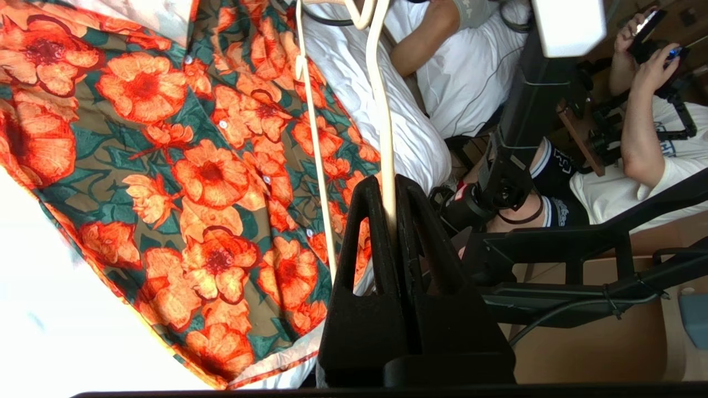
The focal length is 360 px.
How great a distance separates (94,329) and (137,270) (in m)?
0.070

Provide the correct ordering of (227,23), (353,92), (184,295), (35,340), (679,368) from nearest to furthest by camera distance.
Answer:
(35,340) < (184,295) < (227,23) < (353,92) < (679,368)

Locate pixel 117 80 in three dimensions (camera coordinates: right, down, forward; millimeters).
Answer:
(-311, -164, 468)

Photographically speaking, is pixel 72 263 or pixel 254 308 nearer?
pixel 72 263

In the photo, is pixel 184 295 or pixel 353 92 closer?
pixel 184 295

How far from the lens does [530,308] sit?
0.293m

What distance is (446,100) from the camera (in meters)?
1.387

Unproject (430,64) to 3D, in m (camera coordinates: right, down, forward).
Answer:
(0.303, -0.550, 1.389)

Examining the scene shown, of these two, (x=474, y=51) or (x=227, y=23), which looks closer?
(x=227, y=23)

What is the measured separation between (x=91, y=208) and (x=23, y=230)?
59 millimetres

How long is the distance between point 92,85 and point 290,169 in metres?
0.282

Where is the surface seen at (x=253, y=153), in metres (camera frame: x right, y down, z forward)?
(-0.156, -0.080, 0.559)

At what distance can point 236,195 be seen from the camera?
0.510 meters

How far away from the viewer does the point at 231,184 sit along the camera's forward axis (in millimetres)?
514

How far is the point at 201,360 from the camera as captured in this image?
1.333 ft

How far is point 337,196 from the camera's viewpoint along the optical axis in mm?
631

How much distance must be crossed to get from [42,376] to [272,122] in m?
0.428

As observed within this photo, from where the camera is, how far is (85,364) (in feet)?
1.153

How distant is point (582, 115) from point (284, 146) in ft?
3.607

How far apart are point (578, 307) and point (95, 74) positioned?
58.9 centimetres

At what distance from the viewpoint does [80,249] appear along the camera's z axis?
0.375 meters

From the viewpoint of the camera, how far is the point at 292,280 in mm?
519

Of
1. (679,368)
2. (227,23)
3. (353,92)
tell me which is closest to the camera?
(227,23)
